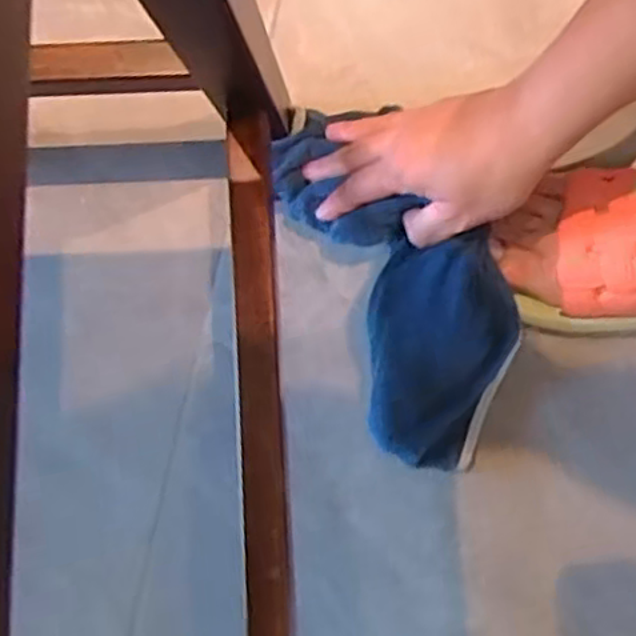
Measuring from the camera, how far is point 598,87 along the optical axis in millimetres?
383

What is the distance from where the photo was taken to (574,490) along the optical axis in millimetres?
507

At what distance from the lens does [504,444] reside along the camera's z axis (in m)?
0.509

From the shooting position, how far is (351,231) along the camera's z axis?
502 mm

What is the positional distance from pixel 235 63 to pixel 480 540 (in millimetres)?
327

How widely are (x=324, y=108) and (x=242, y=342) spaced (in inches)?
7.97

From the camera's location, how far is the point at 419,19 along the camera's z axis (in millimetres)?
580

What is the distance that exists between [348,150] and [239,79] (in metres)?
0.082

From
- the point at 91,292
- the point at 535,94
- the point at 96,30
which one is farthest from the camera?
the point at 91,292

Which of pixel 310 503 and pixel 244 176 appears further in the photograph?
pixel 310 503

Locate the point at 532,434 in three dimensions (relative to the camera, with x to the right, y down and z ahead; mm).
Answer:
(137, 74, 509)

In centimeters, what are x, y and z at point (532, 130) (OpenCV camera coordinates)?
(11.2, -9.8, 40.5)

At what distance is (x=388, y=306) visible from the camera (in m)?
0.478

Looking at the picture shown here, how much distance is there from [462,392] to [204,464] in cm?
16.6

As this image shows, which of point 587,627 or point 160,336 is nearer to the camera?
point 587,627

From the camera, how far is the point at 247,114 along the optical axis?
48.0cm

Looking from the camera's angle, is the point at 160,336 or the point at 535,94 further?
the point at 160,336

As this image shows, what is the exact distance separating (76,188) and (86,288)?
75 mm

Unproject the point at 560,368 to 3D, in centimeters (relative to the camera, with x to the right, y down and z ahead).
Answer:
(15.8, 3.3, 51.5)

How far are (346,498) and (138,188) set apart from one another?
0.842 feet

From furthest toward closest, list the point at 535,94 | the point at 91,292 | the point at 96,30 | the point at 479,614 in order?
1. the point at 91,292
2. the point at 479,614
3. the point at 96,30
4. the point at 535,94

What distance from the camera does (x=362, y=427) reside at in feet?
1.739

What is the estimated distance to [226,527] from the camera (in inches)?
20.04
